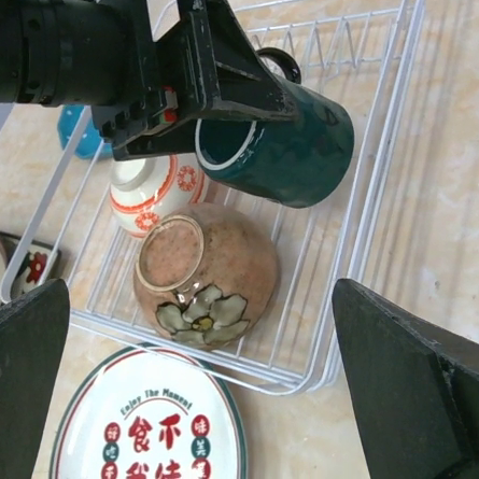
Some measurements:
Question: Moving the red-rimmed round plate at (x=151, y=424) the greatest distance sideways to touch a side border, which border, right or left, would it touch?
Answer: right

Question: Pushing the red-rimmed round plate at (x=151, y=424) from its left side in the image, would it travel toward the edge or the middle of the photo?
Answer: the middle

